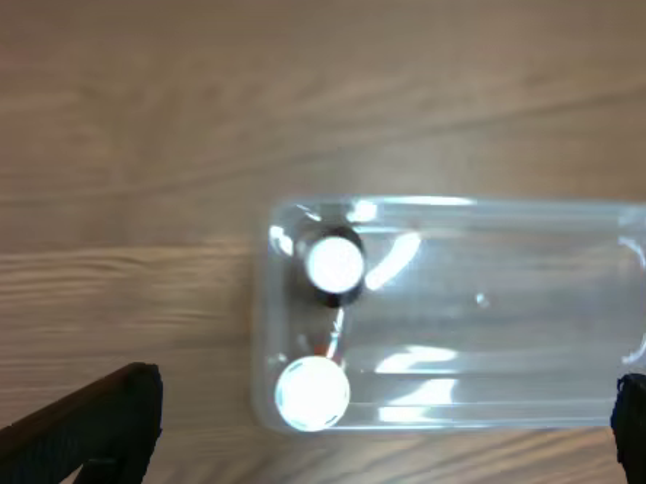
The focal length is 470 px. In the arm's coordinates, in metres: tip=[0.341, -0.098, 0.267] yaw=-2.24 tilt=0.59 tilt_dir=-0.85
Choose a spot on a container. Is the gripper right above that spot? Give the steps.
Container: at (527, 300)
Going straight down, the gripper lands at: (341, 308)
Offset right in the image ≈ 0.149 m
Offset up in the image ≈ 0.007 m
Image right, in the arm's axes = (cos(yaw), sin(yaw)) = (cos(-2.24), sin(-2.24)) = (-0.620, -0.784)
Image up, in the arm's axes = (-sin(yaw), cos(yaw)) = (0.784, -0.620)
Move = offset right × image right + offset up × image up = 0.149 × (-0.620, -0.784) + 0.007 × (0.784, -0.620) = (-0.087, -0.121) m
New position = tip + move = (0.341, -0.098) + (-0.087, -0.121) = (0.254, -0.219) m
Distance to move = √((-0.087)² + (-0.121)²) = 0.149 m
Lined up (within 0.02 m)? 0.149 ≥ 0.02, so no
